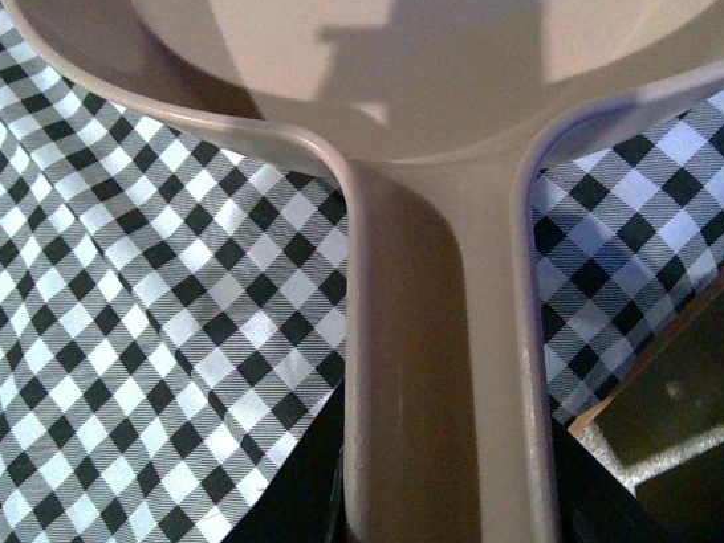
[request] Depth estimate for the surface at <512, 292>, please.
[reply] 3.1 inches
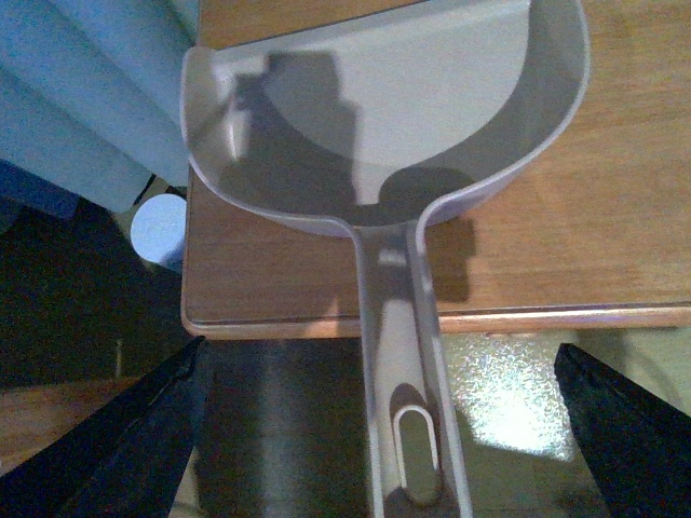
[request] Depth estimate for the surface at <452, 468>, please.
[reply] 5.3 inches
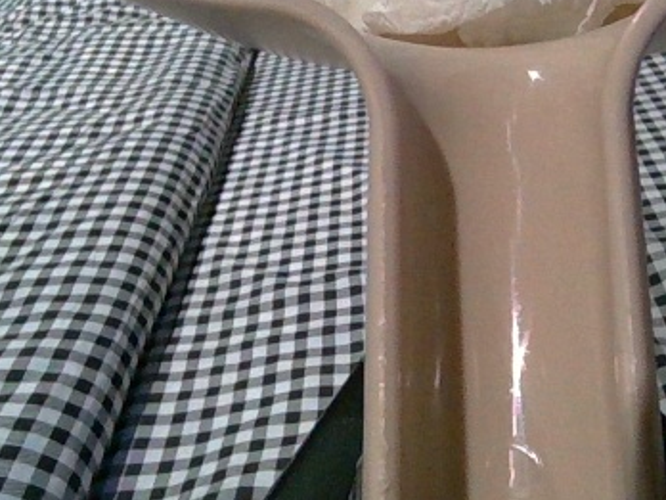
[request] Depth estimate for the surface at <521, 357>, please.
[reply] 3.2 inches
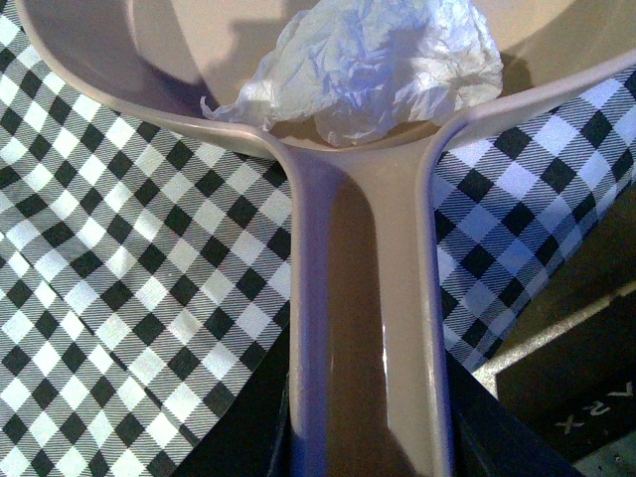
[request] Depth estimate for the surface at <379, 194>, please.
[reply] 3.6 inches
